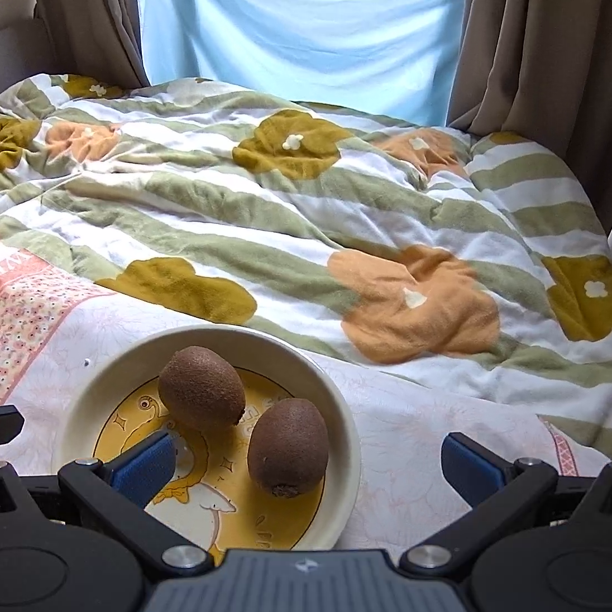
How wide is the kiwi seen at (287, 456) where the fingers would close on it?
49 mm.
Please report the distance between the lens and the flowered quilt seen at (445, 259).
681 mm.
The kiwi seen at (287, 456) is how far from the flowered quilt seen at (445, 259)?
548 mm.
